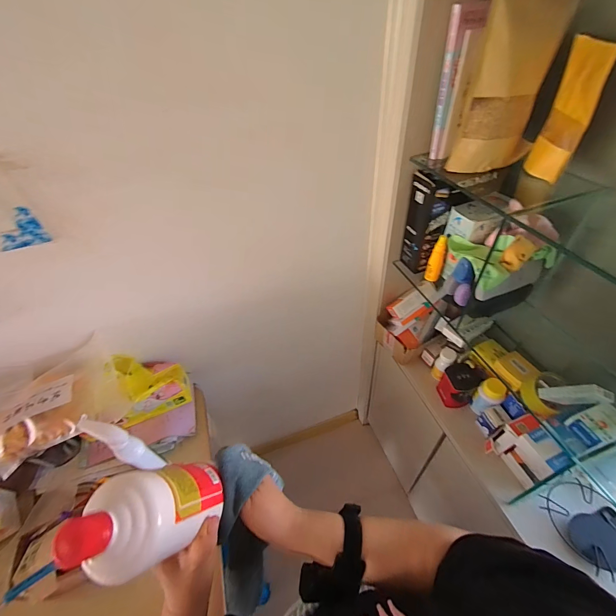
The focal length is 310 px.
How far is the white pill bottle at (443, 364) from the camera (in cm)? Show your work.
Opposite edges: (453, 349), (432, 376)
Real size ≈ 9.9 cm
Size in pixels = √((453 - 432)² + (376 - 349)²) = 34 px
Depth = focal length · real size / size in pixels = 310 · 9.9 / 34 = 90.3 cm
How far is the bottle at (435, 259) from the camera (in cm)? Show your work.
Opposite edges: (443, 235), (430, 282)
Real size ≈ 12.2 cm
Size in pixels = √((443 - 430)² + (282 - 235)²) = 49 px
Depth = focal length · real size / size in pixels = 310 · 12.2 / 49 = 77.2 cm
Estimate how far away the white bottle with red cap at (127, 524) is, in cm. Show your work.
Opposite edges: (57, 567), (217, 471)
Real size ≈ 17.2 cm
Size in pixels = √((217 - 57)² + (567 - 471)²) = 187 px
Depth = focal length · real size / size in pixels = 310 · 17.2 / 187 = 28.5 cm
